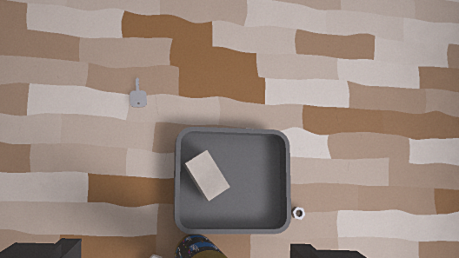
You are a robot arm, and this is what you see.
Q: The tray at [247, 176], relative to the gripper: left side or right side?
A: Pretty sure it's right.
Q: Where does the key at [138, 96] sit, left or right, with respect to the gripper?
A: Left!
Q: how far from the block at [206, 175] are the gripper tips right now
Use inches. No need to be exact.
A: approx 13 inches
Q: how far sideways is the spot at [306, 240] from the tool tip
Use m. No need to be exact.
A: 0.20 metres right, more or less.
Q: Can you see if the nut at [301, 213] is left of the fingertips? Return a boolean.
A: False
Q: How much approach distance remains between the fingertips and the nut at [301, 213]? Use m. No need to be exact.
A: Approximately 0.38 metres.
